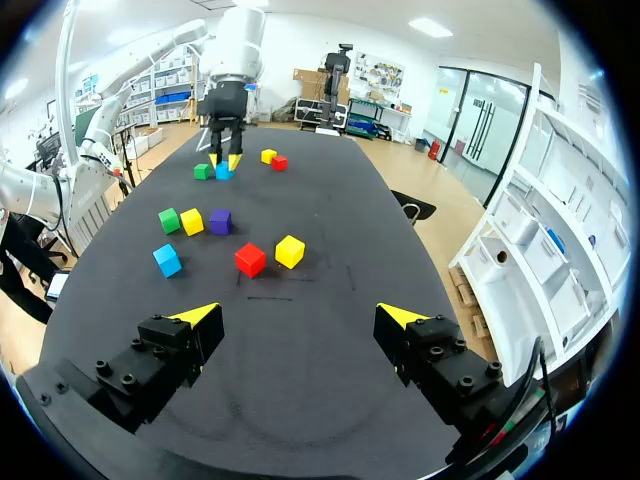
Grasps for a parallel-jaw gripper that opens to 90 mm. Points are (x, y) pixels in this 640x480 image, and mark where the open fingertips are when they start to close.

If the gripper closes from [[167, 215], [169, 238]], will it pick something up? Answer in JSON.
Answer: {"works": true}

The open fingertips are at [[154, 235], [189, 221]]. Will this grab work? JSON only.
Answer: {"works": false, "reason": "blocked"}

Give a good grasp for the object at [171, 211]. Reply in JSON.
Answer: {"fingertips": [[156, 236], [182, 214]]}

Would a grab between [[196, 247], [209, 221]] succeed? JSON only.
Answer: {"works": false, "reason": "slips"}

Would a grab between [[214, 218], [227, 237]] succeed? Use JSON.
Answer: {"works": true}

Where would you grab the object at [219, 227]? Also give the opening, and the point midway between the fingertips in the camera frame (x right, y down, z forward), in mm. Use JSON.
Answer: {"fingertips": [[207, 224], [236, 227]], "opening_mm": 53, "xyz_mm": [-143, -12, 338]}

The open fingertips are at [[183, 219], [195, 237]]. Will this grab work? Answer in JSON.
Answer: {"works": false, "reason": "blocked"}

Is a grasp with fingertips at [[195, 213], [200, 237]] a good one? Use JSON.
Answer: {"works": true}

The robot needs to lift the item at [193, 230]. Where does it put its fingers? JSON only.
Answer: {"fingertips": [[184, 235], [206, 224]]}

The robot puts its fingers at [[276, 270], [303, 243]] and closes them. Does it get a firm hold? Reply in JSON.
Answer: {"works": true}

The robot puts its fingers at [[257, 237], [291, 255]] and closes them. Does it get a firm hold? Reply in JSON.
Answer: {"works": false, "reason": "finger_hits_object"}

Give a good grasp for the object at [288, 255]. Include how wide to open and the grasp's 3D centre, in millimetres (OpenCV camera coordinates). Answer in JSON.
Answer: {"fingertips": [[272, 245], [306, 267]], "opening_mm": 63, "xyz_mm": [-26, 35, 311]}

